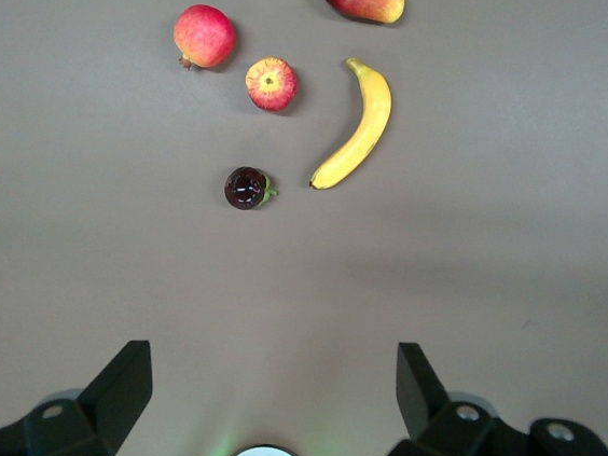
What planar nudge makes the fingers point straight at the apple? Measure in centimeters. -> left by 2.5 cm, up by 18.6 cm
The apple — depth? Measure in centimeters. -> 54.7 cm
